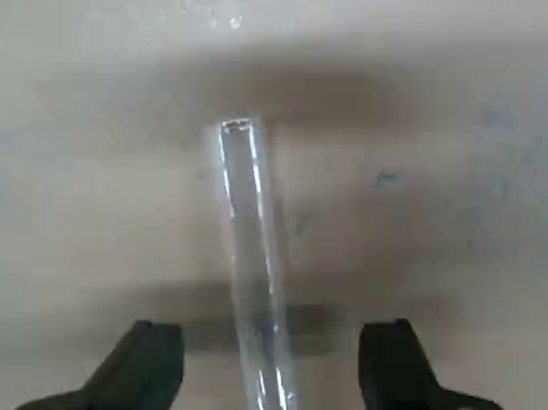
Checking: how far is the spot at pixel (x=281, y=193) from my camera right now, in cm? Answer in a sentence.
In camera coordinates, the spot at pixel (x=281, y=193) has a depth of 17.1 centimeters.

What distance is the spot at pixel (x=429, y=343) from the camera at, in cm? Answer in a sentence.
Measured from the camera, the spot at pixel (x=429, y=343) is 18.3 centimeters away.

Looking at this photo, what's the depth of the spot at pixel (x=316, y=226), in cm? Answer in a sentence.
From where the picture was taken, the spot at pixel (x=316, y=226) is about 17.3 centimeters away.

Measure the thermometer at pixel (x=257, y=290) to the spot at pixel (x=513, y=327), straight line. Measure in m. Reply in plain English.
Straight-line distance, the thermometer at pixel (x=257, y=290) to the spot at pixel (x=513, y=327): 0.094 meters.

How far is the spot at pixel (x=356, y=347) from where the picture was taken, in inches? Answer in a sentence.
In camera coordinates, the spot at pixel (x=356, y=347) has a depth of 7.3 inches.

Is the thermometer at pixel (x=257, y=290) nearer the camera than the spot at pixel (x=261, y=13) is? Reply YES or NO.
NO

